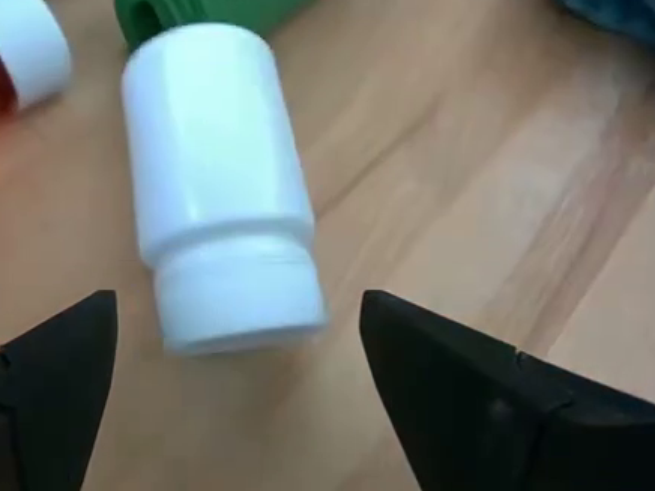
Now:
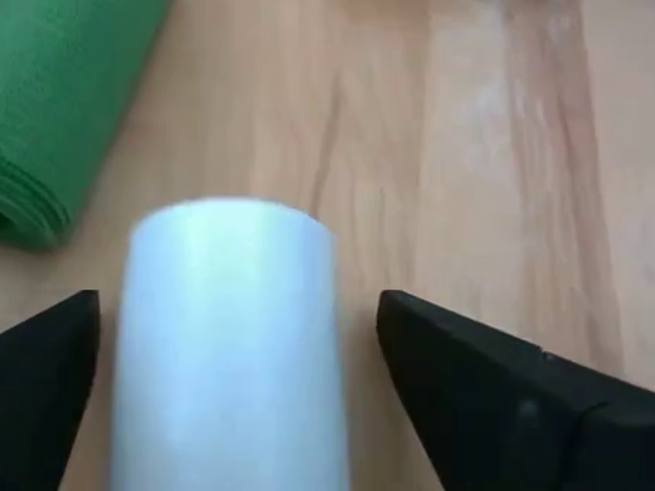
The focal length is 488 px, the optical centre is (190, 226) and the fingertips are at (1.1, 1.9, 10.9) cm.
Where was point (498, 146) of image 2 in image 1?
[530, 215]
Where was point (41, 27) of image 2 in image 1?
out of view
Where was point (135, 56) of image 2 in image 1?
out of view
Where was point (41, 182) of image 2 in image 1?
[210, 17]
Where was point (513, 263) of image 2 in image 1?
[481, 296]
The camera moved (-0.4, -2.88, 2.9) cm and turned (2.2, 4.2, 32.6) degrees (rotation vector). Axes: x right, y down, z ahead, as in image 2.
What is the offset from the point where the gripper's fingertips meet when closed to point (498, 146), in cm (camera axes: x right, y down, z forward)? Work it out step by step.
Match in image 1: (530, 215)
Lens distortion: small
Without the rotation = (530, 215) rotated by (-2.2, -4.2, -32.6) degrees = (428, 70)
Disparity in y = 70 − 146 = -76 px
Pixels from centre = 70 − 226 = -156 px
Depth = (focal length × move down − pixels from centre × move ahead) / disparity = (488 × (-2.88) − (-156) × 2.9) / (-76) = (-1405.44 − (-452.4)) / (-76) = -953.04 / (-76) = 12.5 cm
Right of the camera = (x − centre x) × depth / focal length = (498 − 190) × 12.5 / 488 = 7.9 cm
Down from the camera = (y − centre y) × depth / focal length = (146 − 226) × 12.5 / 488 = -2.0 cm
Offset = (right, down, depth) − fingertips = (7.9, -2.0, 12.5) − (1.1, 1.9, 10.9) = (6.8, -3.9, 1.6) cm
Between the fingers? no
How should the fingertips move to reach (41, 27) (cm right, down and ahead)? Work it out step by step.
Match in image 1: out of view, so can't triangulate
Estimated depth ≈ 10.6 cm
Right of the camera = (x − centre x) × depth / focal length = (41 − 190) × 10.6 / 488 = -3.2 cm
Down from the camera = (y − centre y) × depth / focal length = (27 − 226) × 10.6 / 488 = -4.3 cm
Offset = (right, down, depth) − fingertips = (-3.2, -4.3, 10.6) − (1.1, 1.9, 10.9) = (-4.3, -6.2, -0.3) cm
Between the fingers? no
